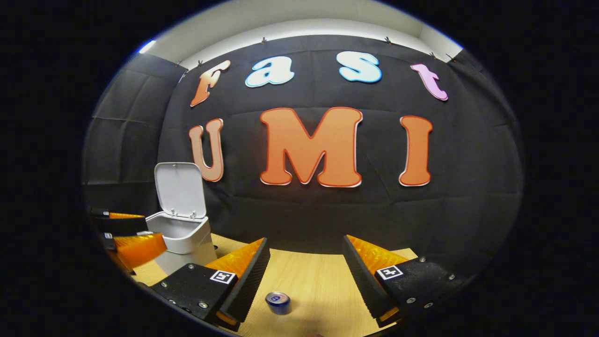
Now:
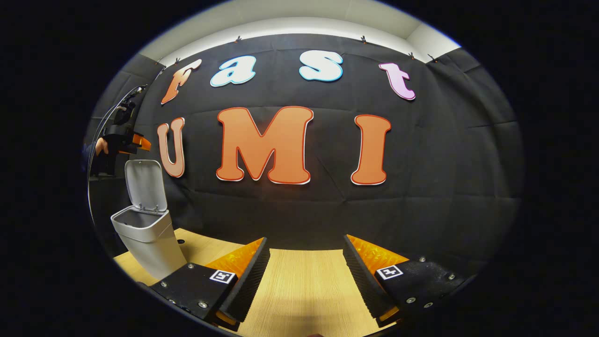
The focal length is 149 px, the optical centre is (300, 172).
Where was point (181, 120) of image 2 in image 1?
[219, 121]
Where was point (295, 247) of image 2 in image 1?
[339, 252]
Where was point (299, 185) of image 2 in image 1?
[350, 188]
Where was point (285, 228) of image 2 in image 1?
[332, 232]
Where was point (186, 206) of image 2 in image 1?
[222, 212]
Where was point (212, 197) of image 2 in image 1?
[254, 201]
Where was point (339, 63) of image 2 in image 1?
[375, 64]
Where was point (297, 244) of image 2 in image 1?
[341, 249]
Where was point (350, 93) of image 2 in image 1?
[392, 94]
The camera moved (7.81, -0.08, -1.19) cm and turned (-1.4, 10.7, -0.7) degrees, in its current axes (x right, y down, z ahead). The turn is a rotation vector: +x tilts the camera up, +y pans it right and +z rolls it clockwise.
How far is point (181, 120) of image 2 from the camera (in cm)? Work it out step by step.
Same point in image 1: (219, 121)
Lens distortion: too large to triangulate
Depth ≈ 42.9 cm
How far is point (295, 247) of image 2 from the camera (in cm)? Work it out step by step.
Same point in image 1: (339, 252)
Lens distortion: too large to triangulate
Depth ≈ 57.8 cm
